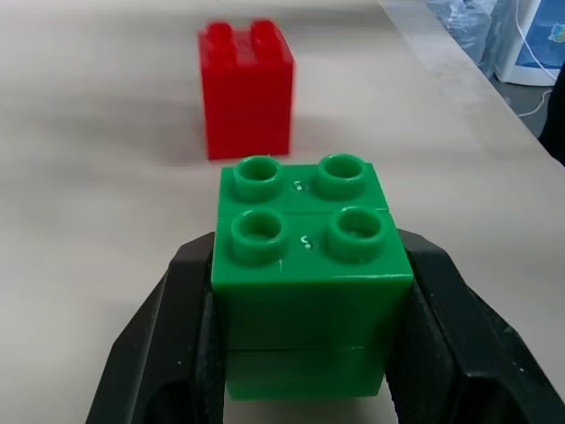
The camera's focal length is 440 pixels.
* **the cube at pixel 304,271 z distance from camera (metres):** 0.07
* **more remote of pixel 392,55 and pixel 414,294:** pixel 392,55
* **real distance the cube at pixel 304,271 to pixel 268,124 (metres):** 0.10
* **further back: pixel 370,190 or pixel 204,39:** pixel 204,39
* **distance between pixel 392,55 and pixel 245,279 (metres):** 0.21
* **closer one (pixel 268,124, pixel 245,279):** pixel 245,279
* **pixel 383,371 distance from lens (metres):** 0.09
